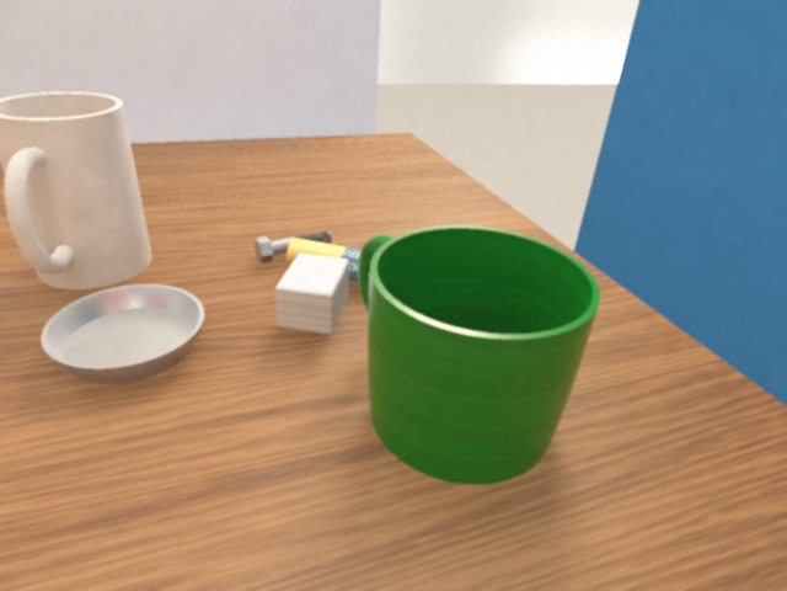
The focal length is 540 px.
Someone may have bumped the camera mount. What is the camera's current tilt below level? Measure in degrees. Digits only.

31

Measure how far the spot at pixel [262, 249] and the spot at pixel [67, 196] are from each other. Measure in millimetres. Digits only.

117

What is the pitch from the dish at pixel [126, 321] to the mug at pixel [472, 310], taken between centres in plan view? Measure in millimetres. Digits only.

178

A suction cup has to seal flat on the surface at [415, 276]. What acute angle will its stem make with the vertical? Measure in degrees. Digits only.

89

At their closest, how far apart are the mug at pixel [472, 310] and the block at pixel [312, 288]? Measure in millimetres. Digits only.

15

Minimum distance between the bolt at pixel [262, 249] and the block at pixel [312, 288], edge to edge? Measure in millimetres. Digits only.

41

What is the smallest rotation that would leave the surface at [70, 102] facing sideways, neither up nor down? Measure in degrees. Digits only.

0

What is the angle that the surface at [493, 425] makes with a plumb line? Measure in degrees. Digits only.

2

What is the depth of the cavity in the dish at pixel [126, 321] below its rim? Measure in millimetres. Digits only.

12

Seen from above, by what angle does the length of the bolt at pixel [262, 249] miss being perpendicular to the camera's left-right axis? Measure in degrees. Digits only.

57

